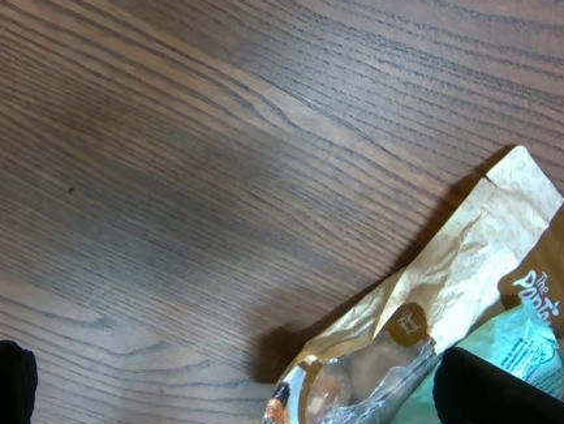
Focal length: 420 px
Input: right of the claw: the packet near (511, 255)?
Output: Yep.
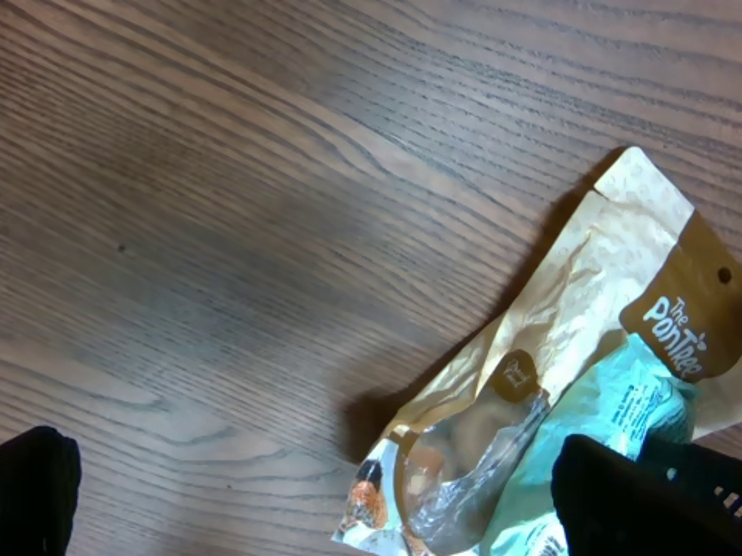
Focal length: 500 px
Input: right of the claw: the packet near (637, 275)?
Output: Yep.
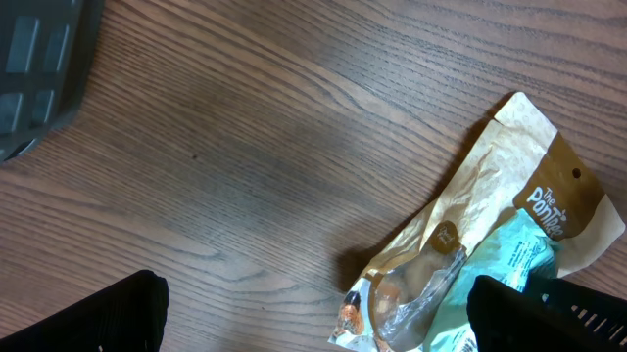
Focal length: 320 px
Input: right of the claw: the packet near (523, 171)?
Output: Yep.
